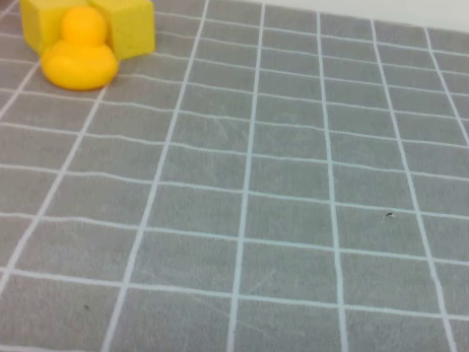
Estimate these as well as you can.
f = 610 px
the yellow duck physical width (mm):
42
